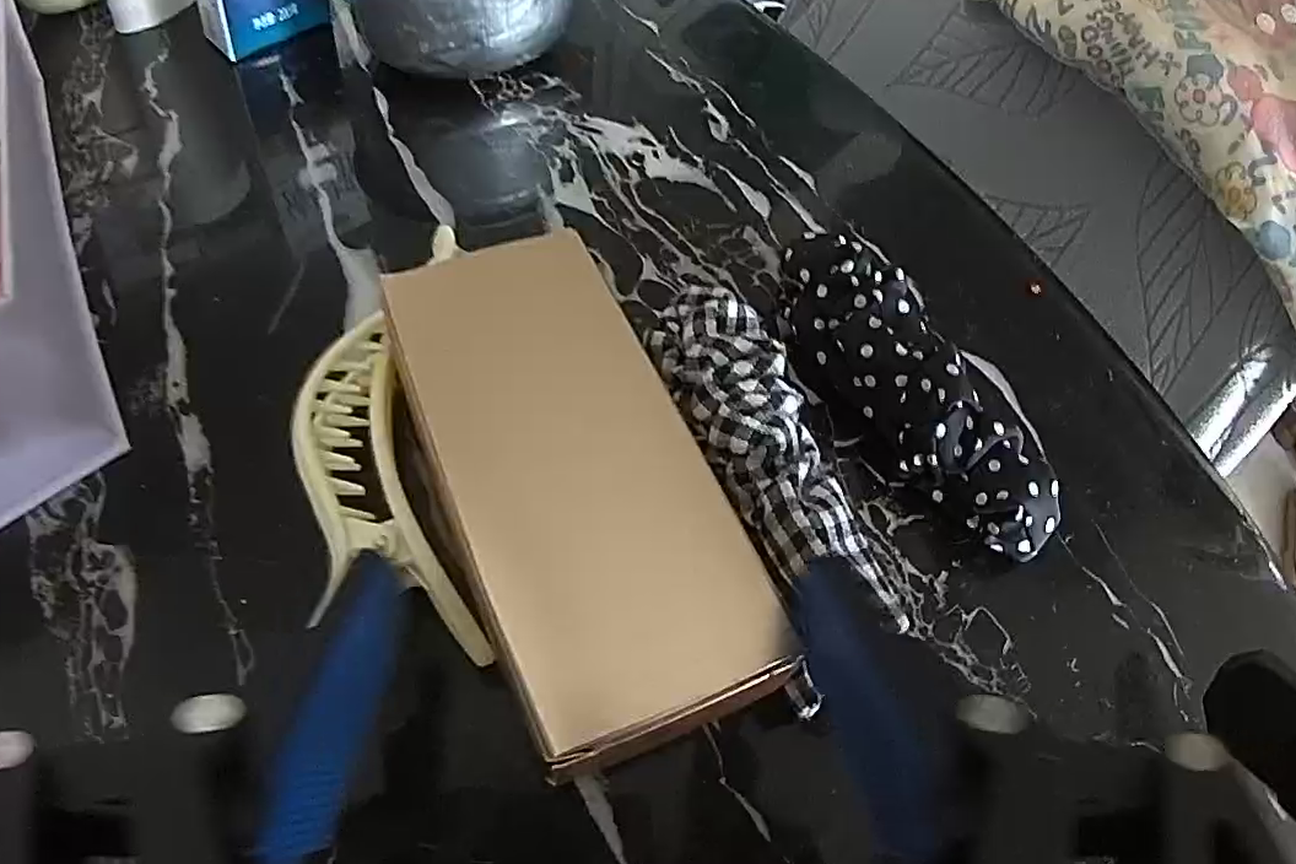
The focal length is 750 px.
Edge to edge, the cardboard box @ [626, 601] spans 4.4 centimetres.
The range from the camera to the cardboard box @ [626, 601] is 11.4 centimetres.
